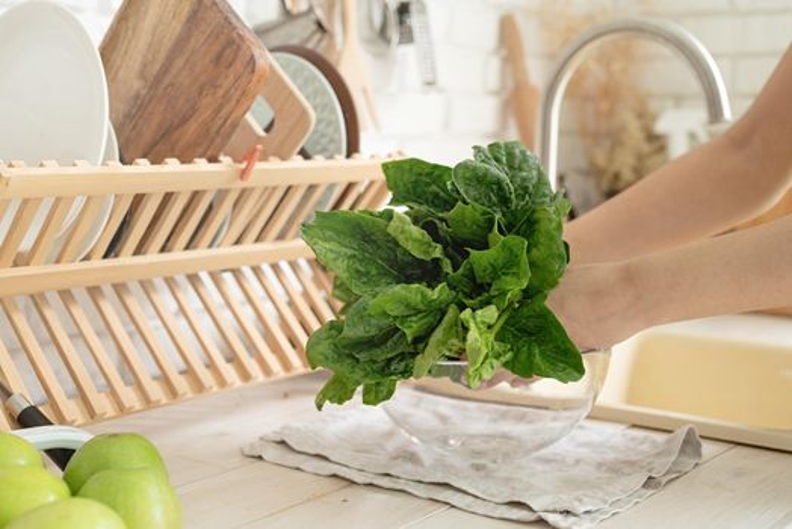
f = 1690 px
**Question:** Does the chrome faucet at (x=609, y=32) measure less than 1 foot from side to side?
**Answer:** yes

**Question:** Say the depth of the chrome faucet at (x=609, y=32). Measure in feet.
**Answer:** 7.0

**Question:** How wide is the bunch of spinach at (x=445, y=275) from the gripper's point of view, in feet?
**Answer:** 0.8

**Question:** What's the depth to the green apple at (x=112, y=457), in feet?
**Answer:** 4.3

**Question:** Between the green apple at (x=112, y=457) and the bunch of spinach at (x=445, y=275), what's the distance, in feet?
**Answer:** 1.0

**Question:** How long is the glass bowl at (x=495, y=410) from one end to the other, in feet?
**Answer:** 0.6

**Question:** What's the distance to the glass bowl at (x=495, y=410) from the camera position, in feet?
**Answer:** 5.0

